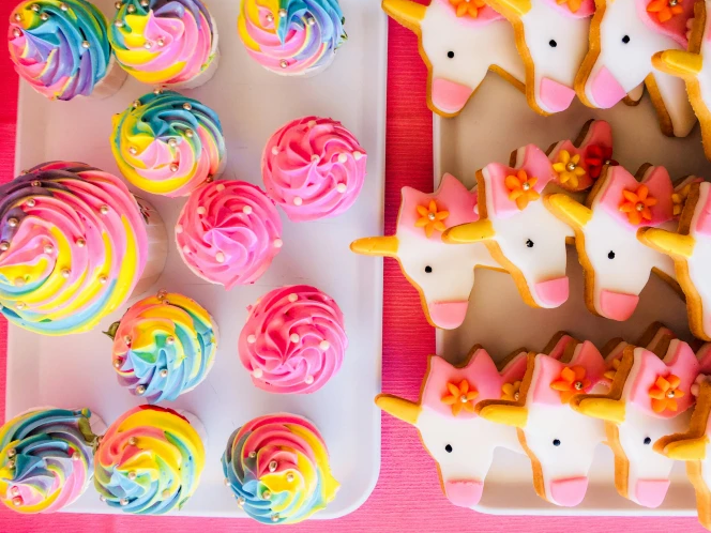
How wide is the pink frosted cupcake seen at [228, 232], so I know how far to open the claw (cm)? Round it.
7 centimeters
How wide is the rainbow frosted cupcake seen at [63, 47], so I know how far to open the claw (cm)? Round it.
6 centimeters
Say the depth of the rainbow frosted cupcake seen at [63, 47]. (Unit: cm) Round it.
54 centimeters
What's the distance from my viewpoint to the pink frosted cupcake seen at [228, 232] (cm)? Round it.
52 centimeters
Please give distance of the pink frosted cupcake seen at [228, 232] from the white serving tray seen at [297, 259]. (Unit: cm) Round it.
7 centimeters
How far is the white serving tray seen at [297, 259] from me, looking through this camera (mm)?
583 millimeters
